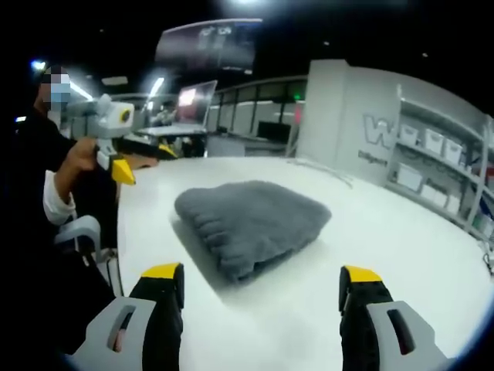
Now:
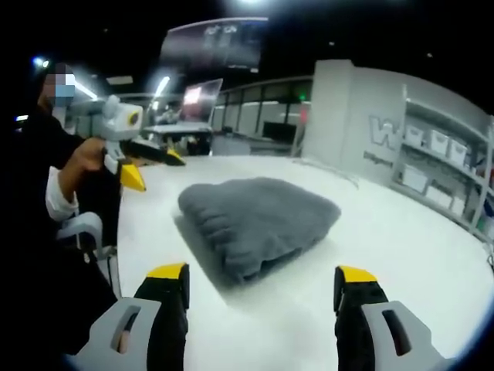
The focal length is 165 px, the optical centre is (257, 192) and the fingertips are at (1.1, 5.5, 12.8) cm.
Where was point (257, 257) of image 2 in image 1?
[249, 259]
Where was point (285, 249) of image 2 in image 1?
[276, 251]
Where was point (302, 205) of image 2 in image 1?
[293, 208]
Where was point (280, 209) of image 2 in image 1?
[273, 212]
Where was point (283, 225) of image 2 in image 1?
[275, 228]
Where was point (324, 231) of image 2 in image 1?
[315, 233]
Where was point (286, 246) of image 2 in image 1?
[277, 248]
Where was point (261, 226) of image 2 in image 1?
[254, 229]
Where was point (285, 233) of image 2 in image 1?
[277, 236]
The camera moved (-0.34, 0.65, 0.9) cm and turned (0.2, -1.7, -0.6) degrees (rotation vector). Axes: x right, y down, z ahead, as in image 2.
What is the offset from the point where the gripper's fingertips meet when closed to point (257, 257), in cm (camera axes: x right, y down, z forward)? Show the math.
Match in image 1: (249, 259)
Lens distortion: small
Without the rotation = (249, 259) rotated by (-0.2, 1.7, 0.6) degrees = (253, 260)
Disparity in x = 253 - 257 = -4 px, too small to triangulate
Estimated depth ≈ 13.3 cm
Right of the camera ≈ 0.0 cm
Down from the camera ≈ 5.6 cm
Offset = (right, down, depth) - fingertips = (0.0, 5.6, 13.3) - (1.1, 5.5, 12.8) = (-1.1, 0.1, 0.5) cm
Would closing now pinch that exact spot? maybe
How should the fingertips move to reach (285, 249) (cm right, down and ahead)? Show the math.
Match in image 1: (276, 251)
Lens distortion: small
Without the rotation = (276, 251) rotated by (-0.2, 1.7, 0.6) degrees = (280, 252)
Disparity in x = 280 - 285 = -5 px, too small to triangulate
Estimated depth ≈ 15.0 cm
Right of the camera ≈ 2.8 cm
Down from the camera ≈ 5.5 cm
Offset = (right, down, depth) - fingertips = (2.8, 5.5, 15.0) - (1.1, 5.5, 12.8) = (1.7, 0.0, 2.2) cm
Would closing now pinch that exact spot? no
